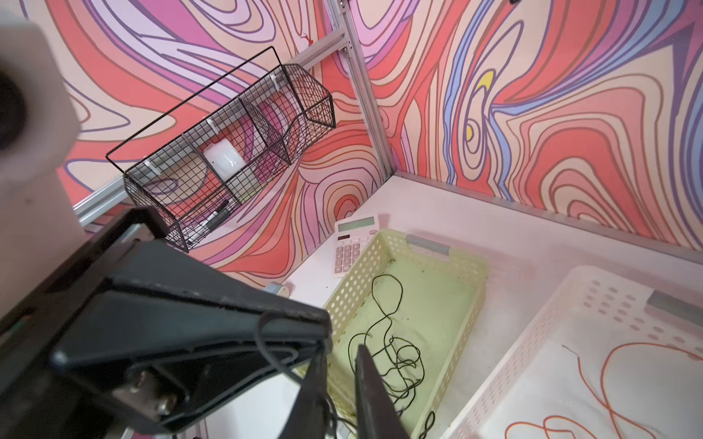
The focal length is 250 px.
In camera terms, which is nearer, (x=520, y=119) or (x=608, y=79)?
(x=608, y=79)

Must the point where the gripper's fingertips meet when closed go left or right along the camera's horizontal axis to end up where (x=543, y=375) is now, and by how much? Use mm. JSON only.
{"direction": "right", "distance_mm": 270}

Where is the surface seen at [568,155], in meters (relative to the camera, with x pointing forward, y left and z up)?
(0.416, -0.391, 0.100)

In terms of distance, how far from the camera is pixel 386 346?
42.4cm

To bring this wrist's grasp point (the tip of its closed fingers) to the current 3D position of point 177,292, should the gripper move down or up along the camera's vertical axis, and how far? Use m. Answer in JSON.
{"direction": "up", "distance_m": 0.026}

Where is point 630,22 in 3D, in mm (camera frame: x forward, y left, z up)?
(292, -347, 217)

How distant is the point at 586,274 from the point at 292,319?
1.332 feet

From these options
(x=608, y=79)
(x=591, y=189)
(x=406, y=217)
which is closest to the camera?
(x=608, y=79)

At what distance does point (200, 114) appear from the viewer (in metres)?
0.488

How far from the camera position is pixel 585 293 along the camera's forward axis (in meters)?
0.329

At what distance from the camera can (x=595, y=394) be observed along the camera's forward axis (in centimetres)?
29.1

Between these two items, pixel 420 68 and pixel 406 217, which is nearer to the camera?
pixel 420 68

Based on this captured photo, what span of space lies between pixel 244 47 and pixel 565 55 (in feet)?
1.785

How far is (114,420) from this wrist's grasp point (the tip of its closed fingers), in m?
0.092

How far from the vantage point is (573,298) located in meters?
0.340

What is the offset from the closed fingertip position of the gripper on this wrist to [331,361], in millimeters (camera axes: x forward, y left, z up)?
(354, 10, -193)

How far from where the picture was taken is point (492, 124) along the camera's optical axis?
19.00 inches

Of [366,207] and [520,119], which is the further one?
[366,207]

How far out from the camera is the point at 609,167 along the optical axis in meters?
0.383

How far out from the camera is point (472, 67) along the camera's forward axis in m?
0.450

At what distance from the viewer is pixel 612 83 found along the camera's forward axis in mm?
331

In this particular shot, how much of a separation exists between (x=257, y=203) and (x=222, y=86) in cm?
24.7

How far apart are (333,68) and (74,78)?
48.7 centimetres

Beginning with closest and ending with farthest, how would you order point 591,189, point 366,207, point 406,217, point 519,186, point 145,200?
point 591,189, point 145,200, point 519,186, point 406,217, point 366,207

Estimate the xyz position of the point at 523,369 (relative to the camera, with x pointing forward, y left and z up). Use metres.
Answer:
(0.327, -0.248, -0.188)

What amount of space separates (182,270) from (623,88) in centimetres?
52.6

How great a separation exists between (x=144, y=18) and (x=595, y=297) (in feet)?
2.554
